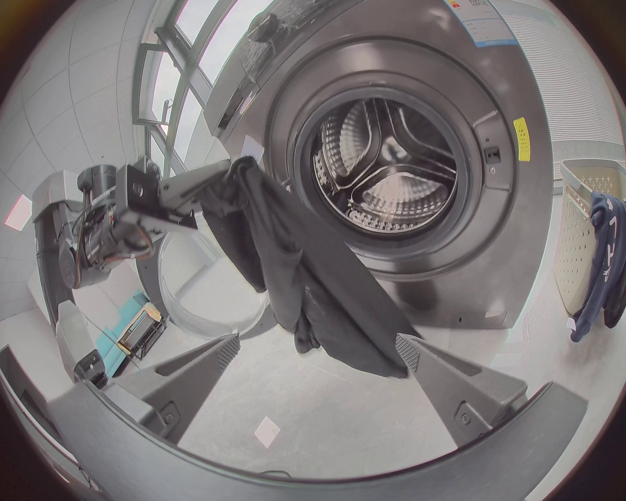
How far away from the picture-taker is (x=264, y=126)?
0.278 m

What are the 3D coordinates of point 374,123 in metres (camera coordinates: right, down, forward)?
(0.175, -0.368, 0.405)

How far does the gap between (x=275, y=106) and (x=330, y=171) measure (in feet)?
1.291

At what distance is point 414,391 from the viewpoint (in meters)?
0.319

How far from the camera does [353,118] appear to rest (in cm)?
43.5

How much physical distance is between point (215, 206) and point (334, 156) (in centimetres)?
53.7

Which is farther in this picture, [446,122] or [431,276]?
[431,276]

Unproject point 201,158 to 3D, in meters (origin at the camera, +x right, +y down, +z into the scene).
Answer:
(-1.368, -1.110, 1.662)

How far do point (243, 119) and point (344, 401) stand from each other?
0.765m

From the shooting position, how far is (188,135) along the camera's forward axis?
4.919ft

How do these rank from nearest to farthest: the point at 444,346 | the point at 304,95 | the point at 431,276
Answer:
the point at 304,95
the point at 431,276
the point at 444,346

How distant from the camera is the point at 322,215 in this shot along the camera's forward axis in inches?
15.48

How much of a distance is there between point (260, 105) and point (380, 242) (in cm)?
38.0

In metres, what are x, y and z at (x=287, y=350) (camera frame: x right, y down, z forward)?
(-0.113, 0.431, 0.659)

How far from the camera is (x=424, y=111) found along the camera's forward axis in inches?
5.99

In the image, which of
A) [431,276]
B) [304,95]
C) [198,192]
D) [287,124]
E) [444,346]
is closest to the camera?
[198,192]

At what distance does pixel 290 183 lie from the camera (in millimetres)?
360

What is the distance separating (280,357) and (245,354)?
9.78 inches

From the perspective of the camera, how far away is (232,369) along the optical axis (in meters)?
0.700

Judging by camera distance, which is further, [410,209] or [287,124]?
[410,209]

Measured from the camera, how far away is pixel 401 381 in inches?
14.26

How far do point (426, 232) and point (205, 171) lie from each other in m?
0.353

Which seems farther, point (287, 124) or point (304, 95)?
point (287, 124)
